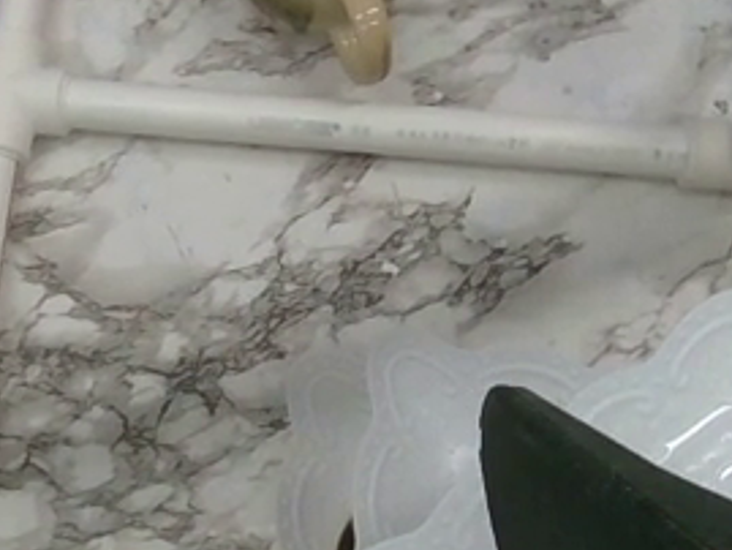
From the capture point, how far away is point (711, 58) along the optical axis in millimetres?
568

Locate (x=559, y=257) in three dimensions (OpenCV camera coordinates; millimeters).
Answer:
(91, -8, 534)

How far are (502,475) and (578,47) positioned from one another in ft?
1.493

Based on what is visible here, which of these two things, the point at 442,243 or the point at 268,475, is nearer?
the point at 268,475

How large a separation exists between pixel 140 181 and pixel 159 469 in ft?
0.480

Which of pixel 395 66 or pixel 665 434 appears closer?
pixel 665 434

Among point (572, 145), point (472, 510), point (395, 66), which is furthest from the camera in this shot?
point (395, 66)

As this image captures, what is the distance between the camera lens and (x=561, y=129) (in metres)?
0.524

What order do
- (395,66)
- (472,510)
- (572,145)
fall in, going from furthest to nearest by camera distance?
(395,66)
(572,145)
(472,510)

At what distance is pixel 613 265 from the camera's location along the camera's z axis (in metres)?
0.534

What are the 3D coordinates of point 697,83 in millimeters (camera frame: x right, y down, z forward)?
(164, -96, 563)

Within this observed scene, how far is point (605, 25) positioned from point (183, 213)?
23.8 centimetres

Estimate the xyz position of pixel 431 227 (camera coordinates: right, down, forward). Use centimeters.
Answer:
(3.1, -2.3, 53.5)

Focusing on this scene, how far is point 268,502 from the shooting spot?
494 millimetres

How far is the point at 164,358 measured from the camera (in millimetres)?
510

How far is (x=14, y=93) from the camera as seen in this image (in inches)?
20.13

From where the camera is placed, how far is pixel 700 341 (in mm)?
257

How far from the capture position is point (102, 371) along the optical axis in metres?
0.506

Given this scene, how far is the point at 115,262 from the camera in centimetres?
52.2

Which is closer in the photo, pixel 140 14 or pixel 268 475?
pixel 268 475

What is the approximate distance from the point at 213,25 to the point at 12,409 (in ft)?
0.741

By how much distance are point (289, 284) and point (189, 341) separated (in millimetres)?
57

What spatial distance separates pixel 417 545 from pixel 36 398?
0.316 meters
